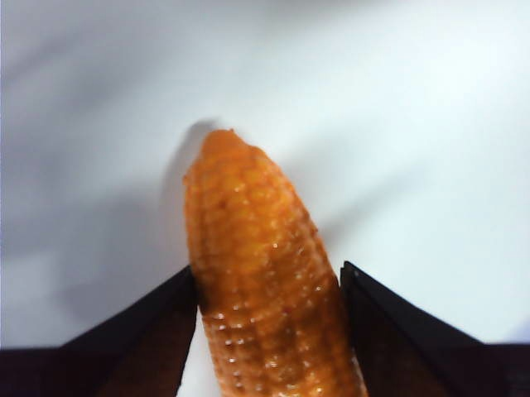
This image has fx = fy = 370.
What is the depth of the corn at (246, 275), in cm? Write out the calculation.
True size: about 4.2 cm
Endpoints: (198, 288), (326, 254)
Size in the image = sqrt((326 - 198)^2 + (288 - 254)^2) = 132 px
Distance = focal length * true size / size in the image = 370 * 4.2 / 132 = 11.8 cm
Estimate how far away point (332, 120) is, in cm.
15.1
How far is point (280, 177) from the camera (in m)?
0.12
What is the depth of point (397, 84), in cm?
15.5
